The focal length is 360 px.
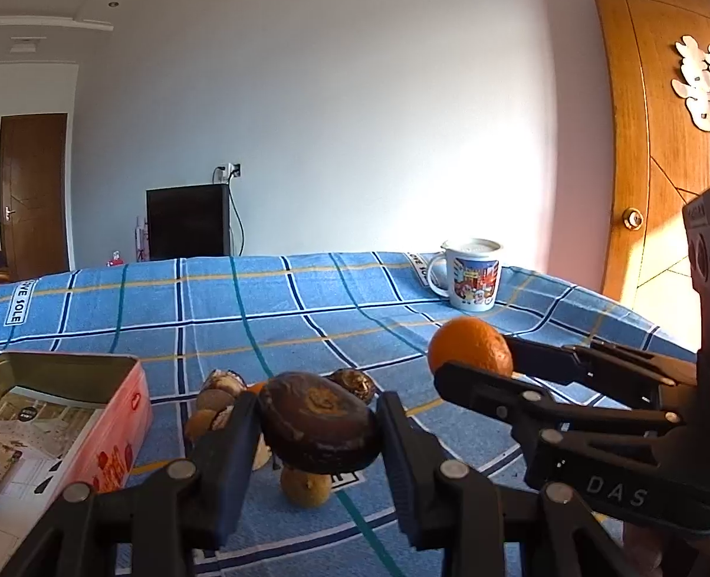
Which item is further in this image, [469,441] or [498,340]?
[469,441]

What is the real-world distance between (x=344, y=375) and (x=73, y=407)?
220 mm

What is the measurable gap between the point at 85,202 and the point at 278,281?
3.759m

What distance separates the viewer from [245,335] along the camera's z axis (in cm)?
38.1

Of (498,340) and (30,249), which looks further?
(30,249)

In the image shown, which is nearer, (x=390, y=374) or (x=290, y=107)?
(x=390, y=374)

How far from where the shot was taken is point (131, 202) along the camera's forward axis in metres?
2.383

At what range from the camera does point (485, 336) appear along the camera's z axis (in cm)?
16.2

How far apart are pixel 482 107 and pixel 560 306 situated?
3.092 feet

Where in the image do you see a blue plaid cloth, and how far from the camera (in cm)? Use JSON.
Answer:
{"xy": [269, 314], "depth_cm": 44.3}

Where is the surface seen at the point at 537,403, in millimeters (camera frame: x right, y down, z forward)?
(66, 39, 112)

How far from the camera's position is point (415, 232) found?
1.353m

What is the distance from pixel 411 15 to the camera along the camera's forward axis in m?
1.136

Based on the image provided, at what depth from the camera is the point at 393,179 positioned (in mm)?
1351

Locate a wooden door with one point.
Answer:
(682, 143)

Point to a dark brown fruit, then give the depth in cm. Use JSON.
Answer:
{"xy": [319, 429], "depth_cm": 9.8}

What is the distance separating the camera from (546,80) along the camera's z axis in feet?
3.170

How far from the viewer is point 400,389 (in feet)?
0.968

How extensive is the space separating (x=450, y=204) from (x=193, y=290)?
1048 millimetres

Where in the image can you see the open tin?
[10,438]

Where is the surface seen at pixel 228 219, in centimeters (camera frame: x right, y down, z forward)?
(-59.8, -33.5, 163.0)
